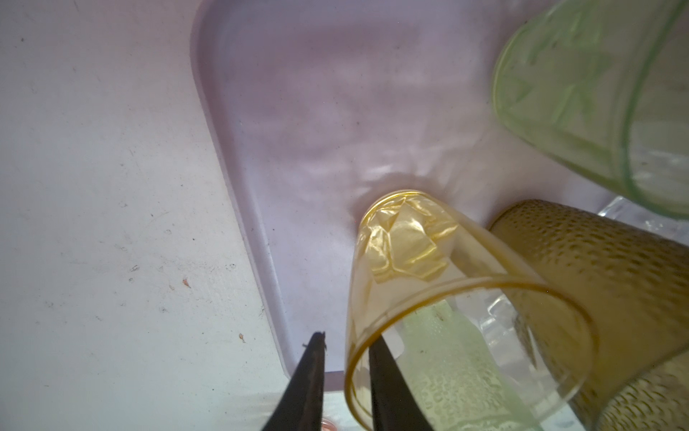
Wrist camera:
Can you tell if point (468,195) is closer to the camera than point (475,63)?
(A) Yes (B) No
B

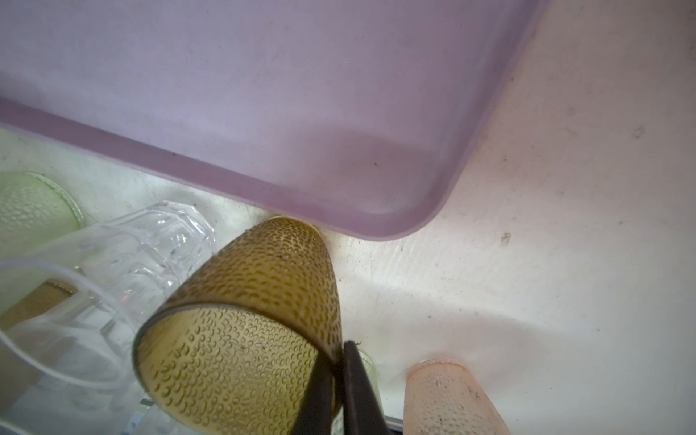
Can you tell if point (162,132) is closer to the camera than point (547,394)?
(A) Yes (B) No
A

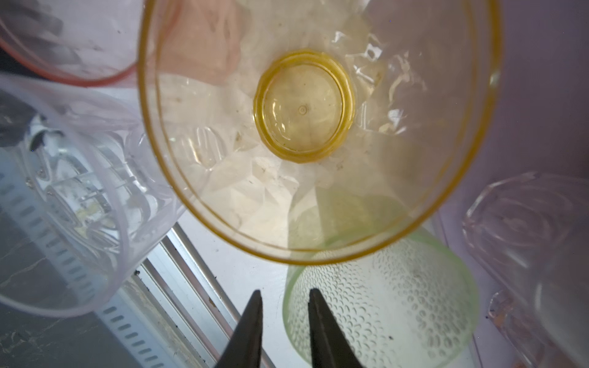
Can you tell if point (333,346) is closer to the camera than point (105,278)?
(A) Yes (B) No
A

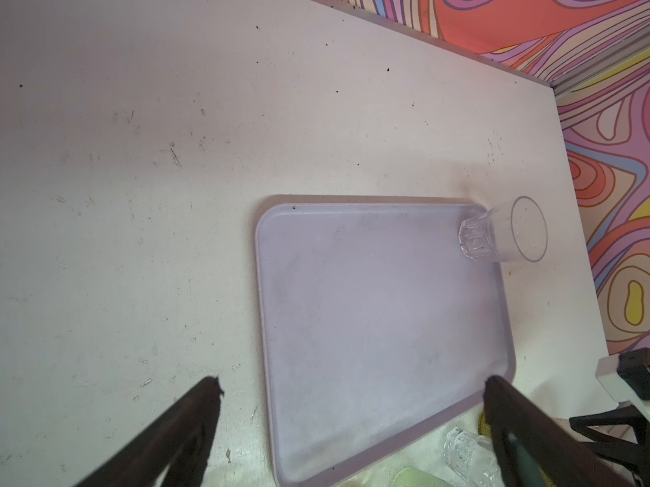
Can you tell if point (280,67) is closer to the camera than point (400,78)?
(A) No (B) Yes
B

